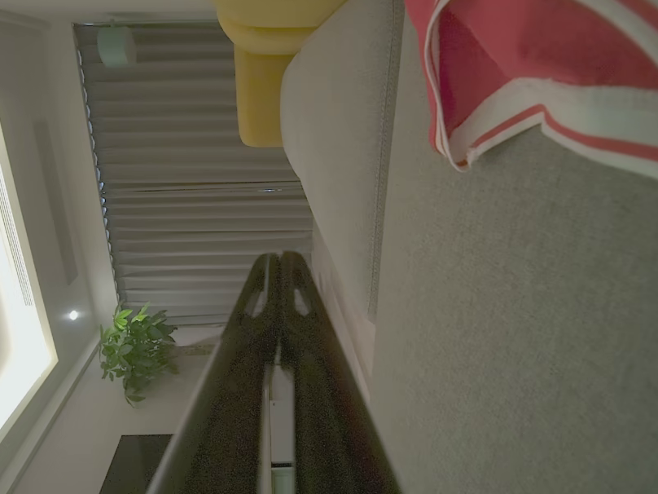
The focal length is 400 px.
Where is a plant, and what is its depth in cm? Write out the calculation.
Position in the image: (135, 340)
Opposite edges: (103, 375), (168, 324)
Apparent size = √((168 − 103)² + (375 − 324)²) = 83 px
True size ≈ 71.8 cm
Distance from the camera = focal length × true size ÷ apparent size = 400 × 71.8 ÷ 83 = 346.0 cm
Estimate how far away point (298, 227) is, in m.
3.944
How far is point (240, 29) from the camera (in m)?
1.555
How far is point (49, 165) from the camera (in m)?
3.296
